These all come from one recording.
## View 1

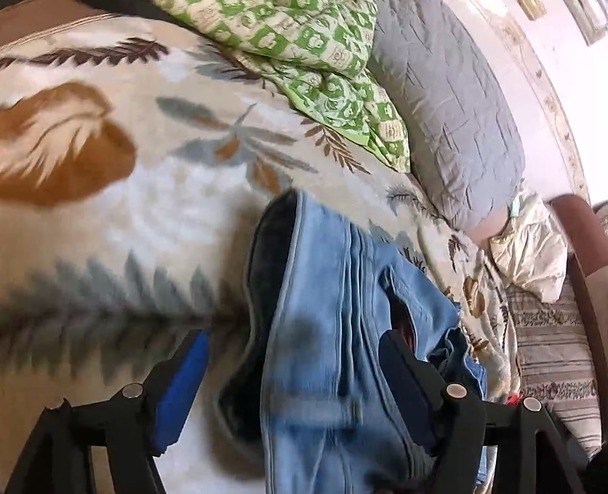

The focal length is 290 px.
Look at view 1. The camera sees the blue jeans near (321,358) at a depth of 13.2 cm.
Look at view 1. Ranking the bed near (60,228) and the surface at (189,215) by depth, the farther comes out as the surface at (189,215).
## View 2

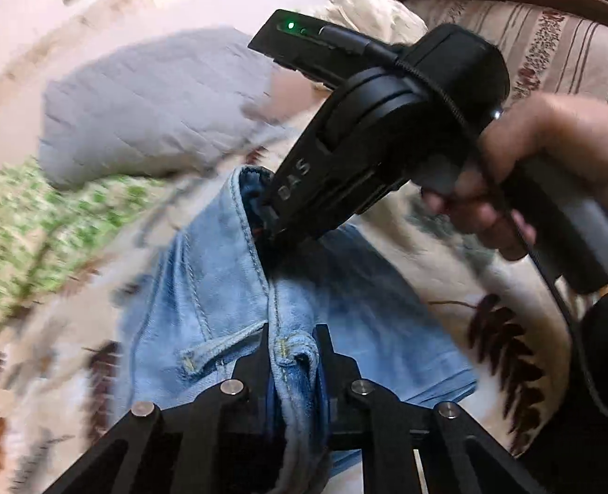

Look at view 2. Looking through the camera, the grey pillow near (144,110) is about 44.0 cm away.
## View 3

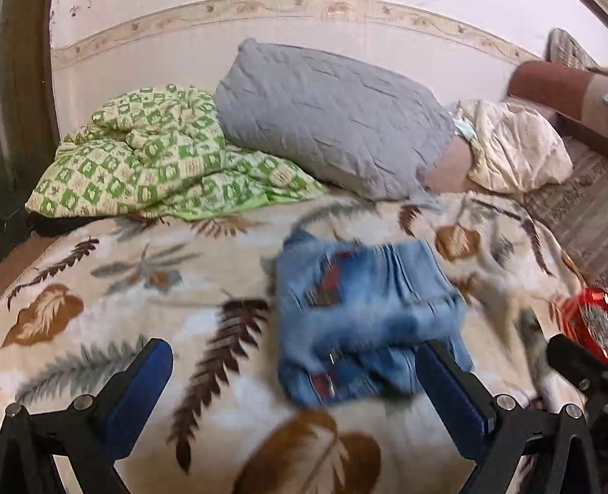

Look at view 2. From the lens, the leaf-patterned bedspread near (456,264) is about 22.3 cm away.
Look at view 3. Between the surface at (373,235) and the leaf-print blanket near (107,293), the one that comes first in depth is the leaf-print blanket near (107,293).
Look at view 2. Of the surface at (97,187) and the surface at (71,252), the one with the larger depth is the surface at (97,187).
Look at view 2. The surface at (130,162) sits 45.6 cm from the camera.
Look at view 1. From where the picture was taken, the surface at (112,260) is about 12.9 cm away.
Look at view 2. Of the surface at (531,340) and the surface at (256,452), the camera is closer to the surface at (256,452).
